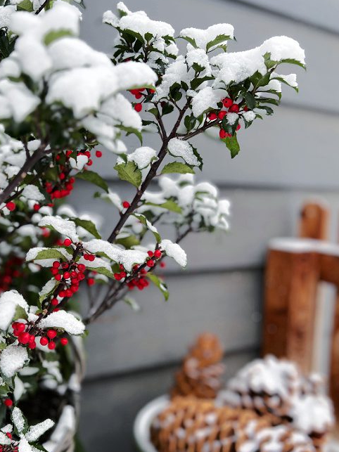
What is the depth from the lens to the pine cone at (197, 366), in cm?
109.1
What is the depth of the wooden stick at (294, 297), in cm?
127.2
